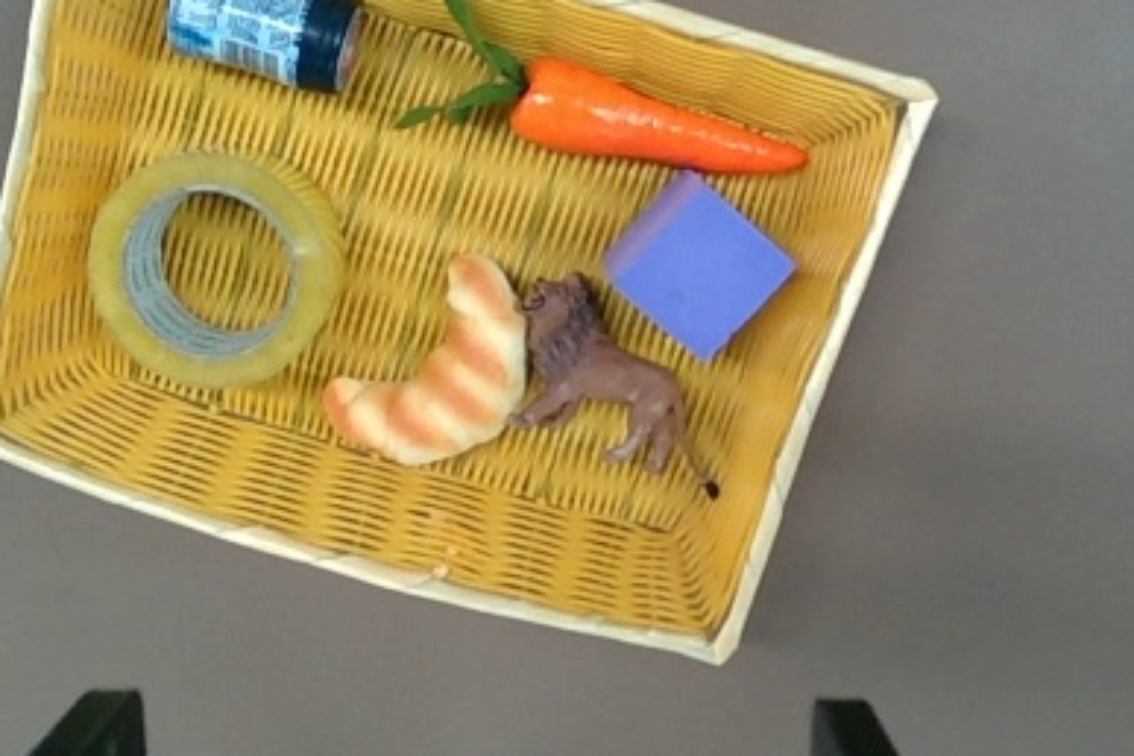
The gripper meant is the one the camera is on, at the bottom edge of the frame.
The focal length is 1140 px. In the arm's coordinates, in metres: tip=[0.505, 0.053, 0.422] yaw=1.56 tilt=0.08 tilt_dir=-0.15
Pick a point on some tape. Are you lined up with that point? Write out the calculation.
Tape: at (162, 335)
Going straight down, the gripper lands at: (543, 267)
Offset right in the image ≈ -0.181 m
Offset up in the image ≈ -0.023 m
Image right, in the arm's axes = (cos(yaw), sin(yaw)) = (cos(1.56), sin(1.56)) = (0.011, 1.000)
Image up, in the arm's axes = (-sin(yaw), cos(yaw)) = (-1.000, 0.011)
Move = offset right · image right + offset up · image up = -0.181 · (0.011, 1.000) + (-0.023) · (-1.000, 0.011) = (0.021, -0.181) m
Goal = tip + move = (0.505, 0.053) + (0.021, -0.181) = (0.526, -0.128) m
Length of the move = √(0.021² + (-0.181)²) = 0.182 m
Lined up (within 0.02 m)? 0.182 ≥ 0.02, so no
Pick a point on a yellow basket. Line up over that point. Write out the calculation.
Yellow basket: at (534, 528)
Going straight down, the gripper lands at: (543, 267)
Offset right in the image ≈ -0.006 m
Offset up in the image ≈ -0.133 m
Image right, in the arm's axes = (cos(yaw), sin(yaw)) = (cos(1.56), sin(1.56)) = (0.011, 1.000)
Image up, in the arm's axes = (-sin(yaw), cos(yaw)) = (-1.000, 0.011)
Move = offset right · image right + offset up · image up = -0.006 · (0.011, 1.000) + (-0.133) · (-1.000, 0.011) = (0.133, -0.007) m
Goal = tip + move = (0.505, 0.053) + (0.133, -0.007) = (0.638, 0.046) m
Length of the move = √(0.133² + (-0.007)²) = 0.133 m
Lined up before moving (within 0.02 m)? 0.133 ≥ 0.02, so no
